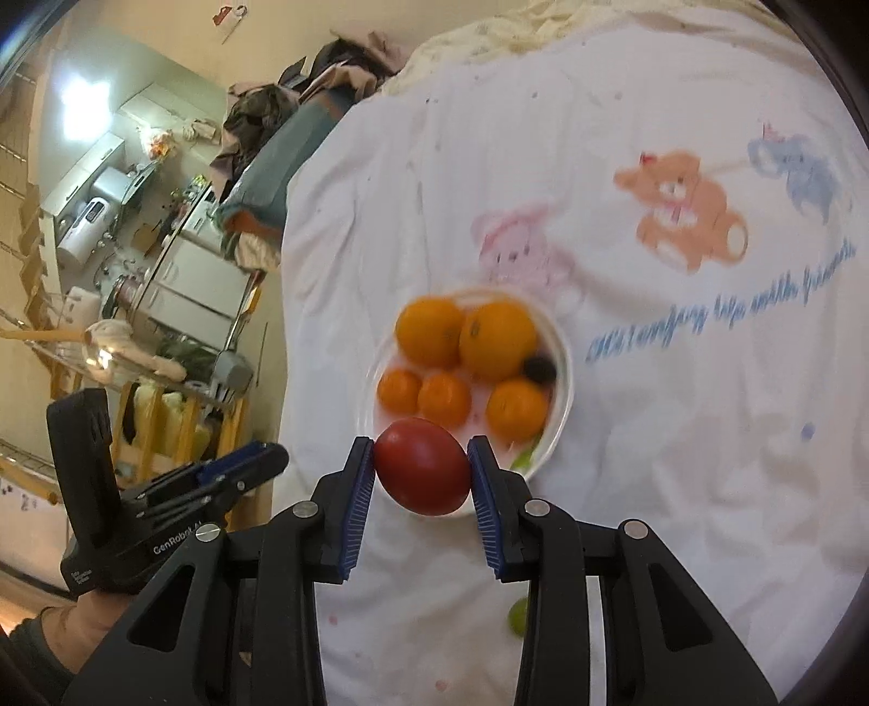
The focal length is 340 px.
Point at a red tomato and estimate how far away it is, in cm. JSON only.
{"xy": [421, 464], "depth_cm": 10.5}
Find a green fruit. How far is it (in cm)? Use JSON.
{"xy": [517, 616], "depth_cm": 16.4}
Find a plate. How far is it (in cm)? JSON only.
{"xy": [526, 459], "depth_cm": 21.5}
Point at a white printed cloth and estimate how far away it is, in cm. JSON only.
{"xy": [665, 177], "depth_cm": 20.5}
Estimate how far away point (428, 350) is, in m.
0.273
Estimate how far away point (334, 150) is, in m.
0.524
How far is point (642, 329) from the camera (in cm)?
19.6
